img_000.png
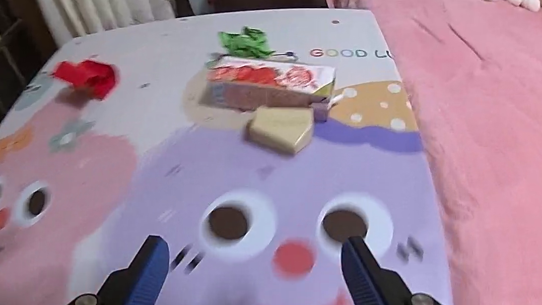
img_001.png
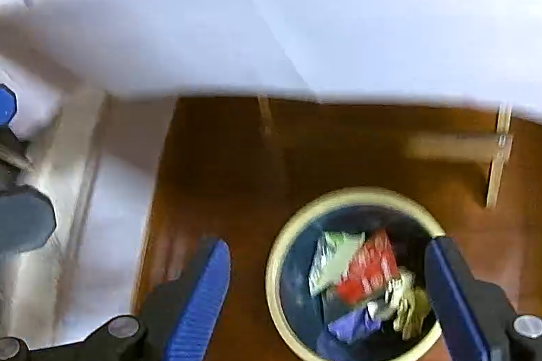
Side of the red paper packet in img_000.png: left.
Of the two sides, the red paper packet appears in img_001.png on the right.
